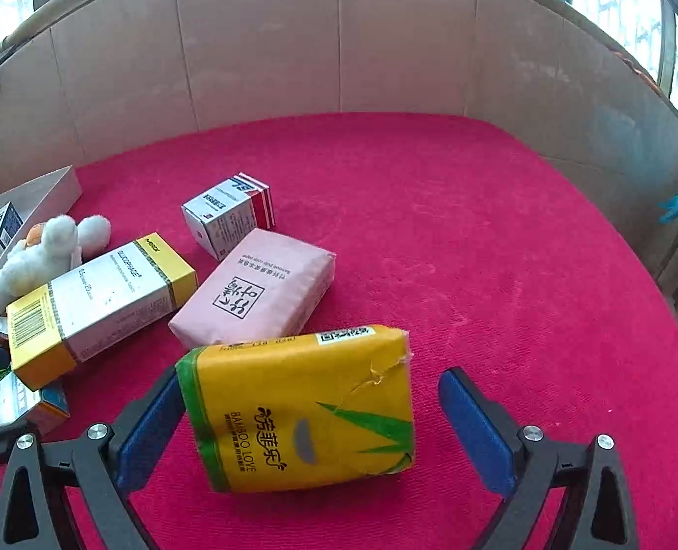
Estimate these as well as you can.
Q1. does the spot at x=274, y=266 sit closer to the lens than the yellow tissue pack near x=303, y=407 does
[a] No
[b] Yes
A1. a

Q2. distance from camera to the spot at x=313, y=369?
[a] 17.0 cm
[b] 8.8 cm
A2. b

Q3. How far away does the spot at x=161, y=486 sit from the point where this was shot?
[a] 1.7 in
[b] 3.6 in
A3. b

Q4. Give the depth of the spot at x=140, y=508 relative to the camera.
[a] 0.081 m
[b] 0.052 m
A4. a

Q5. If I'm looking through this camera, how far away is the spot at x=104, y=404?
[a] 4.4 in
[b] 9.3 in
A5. a

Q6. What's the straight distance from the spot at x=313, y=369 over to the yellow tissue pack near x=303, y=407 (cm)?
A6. 1.2 cm

